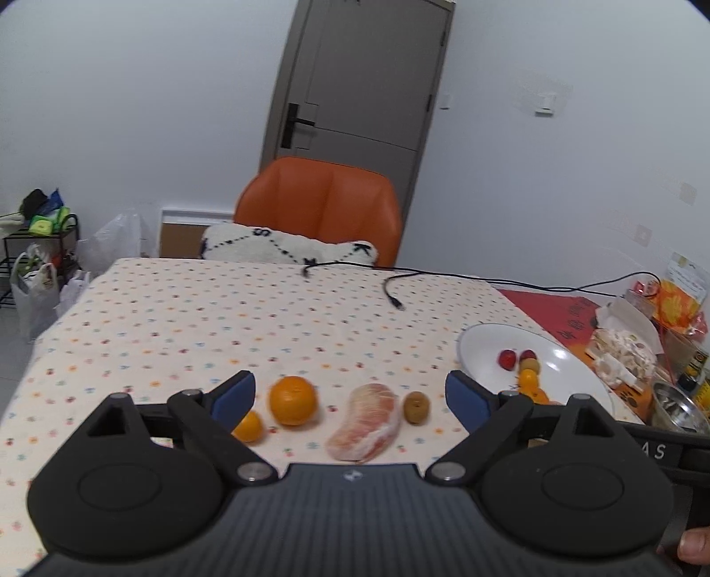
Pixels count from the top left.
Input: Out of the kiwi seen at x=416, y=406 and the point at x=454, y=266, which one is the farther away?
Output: The more distant is the point at x=454, y=266.
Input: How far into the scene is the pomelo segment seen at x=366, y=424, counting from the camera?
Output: 9.4in or so.
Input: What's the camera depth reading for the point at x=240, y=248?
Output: The point at x=240, y=248 sits about 31.4in away.
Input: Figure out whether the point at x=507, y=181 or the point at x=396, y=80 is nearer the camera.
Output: It's the point at x=507, y=181.
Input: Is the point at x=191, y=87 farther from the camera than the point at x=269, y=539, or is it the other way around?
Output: It's the point at x=191, y=87.
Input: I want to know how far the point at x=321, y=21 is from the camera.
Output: Roughly 48.5in from the viewpoint.
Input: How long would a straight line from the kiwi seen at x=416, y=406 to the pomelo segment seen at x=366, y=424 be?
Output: The distance is about 1.9in.
